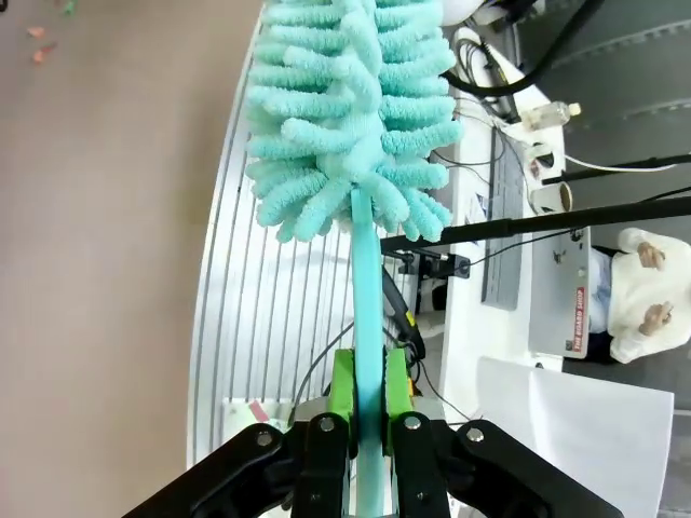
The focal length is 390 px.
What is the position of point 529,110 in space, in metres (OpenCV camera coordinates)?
(0.533, -0.450, 0.997)

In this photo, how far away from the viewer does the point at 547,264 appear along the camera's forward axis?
89.9 centimetres

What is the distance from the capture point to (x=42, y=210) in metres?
0.347

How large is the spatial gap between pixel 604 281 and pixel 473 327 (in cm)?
92.8

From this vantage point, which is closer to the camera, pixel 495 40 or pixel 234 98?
pixel 234 98

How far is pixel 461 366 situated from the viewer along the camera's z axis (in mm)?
786

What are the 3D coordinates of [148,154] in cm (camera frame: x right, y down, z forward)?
(-24.1, -13.4, 42.3)

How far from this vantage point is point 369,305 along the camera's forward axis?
12.9cm

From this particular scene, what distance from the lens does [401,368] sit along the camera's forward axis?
132 millimetres

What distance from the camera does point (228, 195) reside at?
2.063ft

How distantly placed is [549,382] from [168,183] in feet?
1.982

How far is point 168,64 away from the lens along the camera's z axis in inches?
17.10

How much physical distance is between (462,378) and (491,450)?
2.468ft

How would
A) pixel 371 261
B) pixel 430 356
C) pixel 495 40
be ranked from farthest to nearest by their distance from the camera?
pixel 495 40 > pixel 430 356 > pixel 371 261

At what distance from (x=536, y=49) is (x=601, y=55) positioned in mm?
577

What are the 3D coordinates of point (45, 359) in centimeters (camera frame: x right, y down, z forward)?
(-34.0, 10.7, 34.1)

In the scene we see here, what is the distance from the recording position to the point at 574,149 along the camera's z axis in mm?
2294

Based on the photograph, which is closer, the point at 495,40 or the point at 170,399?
the point at 170,399

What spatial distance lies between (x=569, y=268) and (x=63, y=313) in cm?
97.3

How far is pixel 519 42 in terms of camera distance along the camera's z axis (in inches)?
102.62

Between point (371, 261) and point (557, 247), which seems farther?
point (557, 247)

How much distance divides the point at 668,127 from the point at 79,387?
2830 millimetres

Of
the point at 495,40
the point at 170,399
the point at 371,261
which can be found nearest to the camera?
the point at 371,261
